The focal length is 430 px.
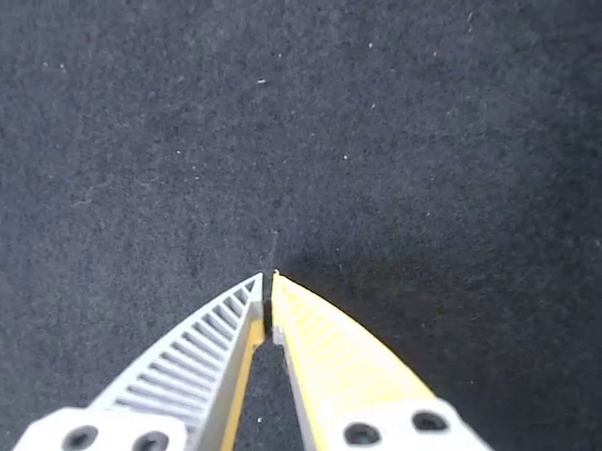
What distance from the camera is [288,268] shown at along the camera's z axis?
0.13 m

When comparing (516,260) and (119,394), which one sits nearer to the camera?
(119,394)

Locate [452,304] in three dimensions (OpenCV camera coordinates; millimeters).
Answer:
(47, 24, 123)

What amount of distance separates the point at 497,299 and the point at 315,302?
5.3cm

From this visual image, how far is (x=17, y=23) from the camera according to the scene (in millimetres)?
131

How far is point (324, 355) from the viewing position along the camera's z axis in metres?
0.09

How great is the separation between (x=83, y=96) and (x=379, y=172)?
9.2 centimetres

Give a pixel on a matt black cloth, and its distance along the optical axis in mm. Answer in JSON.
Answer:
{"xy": [281, 112], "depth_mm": 124}

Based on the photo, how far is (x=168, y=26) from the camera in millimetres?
125

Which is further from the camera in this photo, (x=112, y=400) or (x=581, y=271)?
(x=581, y=271)

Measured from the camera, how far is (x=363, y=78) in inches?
4.74

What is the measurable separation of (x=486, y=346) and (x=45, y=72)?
0.15 m

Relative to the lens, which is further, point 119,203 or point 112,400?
point 119,203

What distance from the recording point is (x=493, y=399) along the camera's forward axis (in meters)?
0.12

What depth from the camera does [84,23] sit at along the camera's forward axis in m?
0.13

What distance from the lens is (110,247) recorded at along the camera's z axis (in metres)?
0.13

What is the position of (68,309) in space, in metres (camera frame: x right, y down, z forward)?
(-0.071, 0.029, 0.137)

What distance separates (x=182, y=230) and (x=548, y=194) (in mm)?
105
